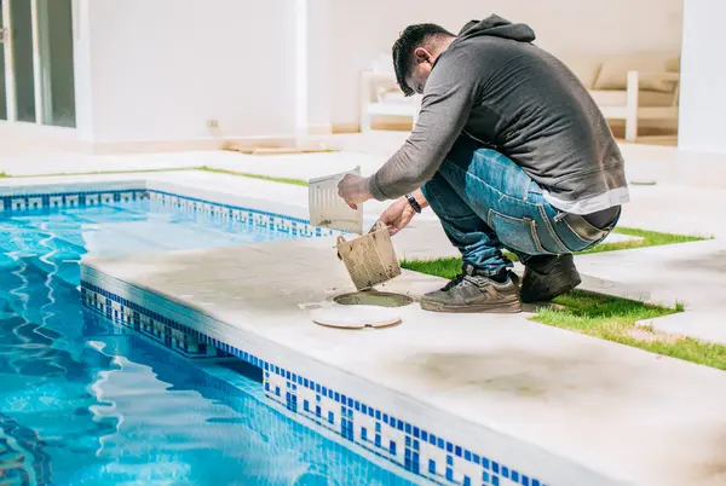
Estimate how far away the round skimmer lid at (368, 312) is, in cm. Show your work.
Edges: (314, 309), (409, 304)
Physical size ≈ 29.1 cm
Size in pixels = sqrt((409 - 314)^2 + (309 - 304)^2) = 95 px
Focal length ≈ 1040 px
Depth = focal length * physical size / size in pixels = 1040 * 29.1 / 95 = 318.6 cm
